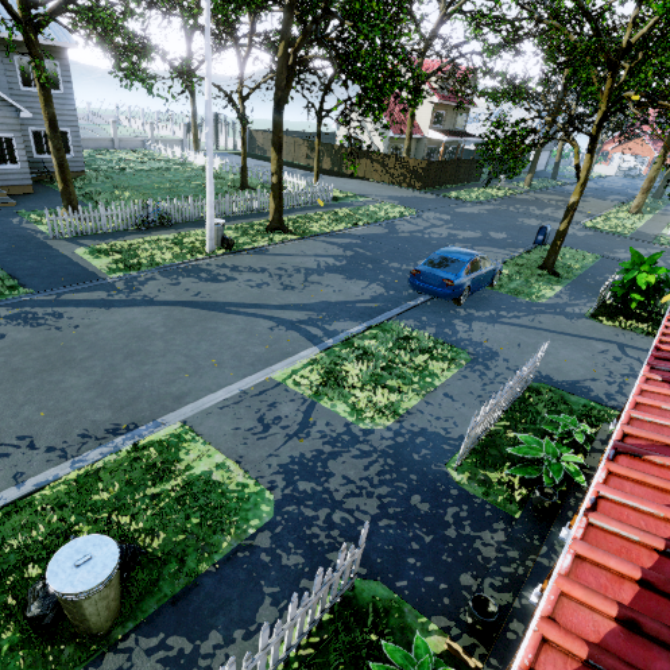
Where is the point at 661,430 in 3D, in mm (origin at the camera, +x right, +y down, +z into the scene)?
(1991, 593, 2768)

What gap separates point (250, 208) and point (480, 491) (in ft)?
63.7

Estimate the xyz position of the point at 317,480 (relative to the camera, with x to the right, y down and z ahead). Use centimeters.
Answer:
(-29, 231, 673)

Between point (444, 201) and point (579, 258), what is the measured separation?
12636 millimetres

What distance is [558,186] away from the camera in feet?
160

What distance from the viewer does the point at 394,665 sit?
4.52 meters

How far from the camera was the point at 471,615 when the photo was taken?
15.3ft

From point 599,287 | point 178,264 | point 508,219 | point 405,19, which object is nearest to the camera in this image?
point 405,19

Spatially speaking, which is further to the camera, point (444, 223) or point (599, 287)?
point (444, 223)

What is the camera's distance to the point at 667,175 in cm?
4676

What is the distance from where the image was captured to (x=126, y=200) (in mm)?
20615

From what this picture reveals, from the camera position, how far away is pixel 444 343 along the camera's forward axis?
11697 millimetres

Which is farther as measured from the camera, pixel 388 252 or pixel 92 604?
pixel 388 252

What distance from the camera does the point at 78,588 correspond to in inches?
152

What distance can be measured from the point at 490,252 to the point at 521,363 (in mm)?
11007

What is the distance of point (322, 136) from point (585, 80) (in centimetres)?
4487

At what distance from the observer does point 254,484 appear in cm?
650

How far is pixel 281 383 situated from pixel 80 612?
5593 millimetres

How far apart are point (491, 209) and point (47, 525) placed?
31.7 m

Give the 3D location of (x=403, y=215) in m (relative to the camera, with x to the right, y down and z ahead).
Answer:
(4.01, -7.08, 26.31)

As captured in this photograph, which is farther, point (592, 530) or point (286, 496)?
point (286, 496)

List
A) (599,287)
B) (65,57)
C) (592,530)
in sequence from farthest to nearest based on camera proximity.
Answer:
(65,57), (599,287), (592,530)

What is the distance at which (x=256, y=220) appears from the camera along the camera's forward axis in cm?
2073
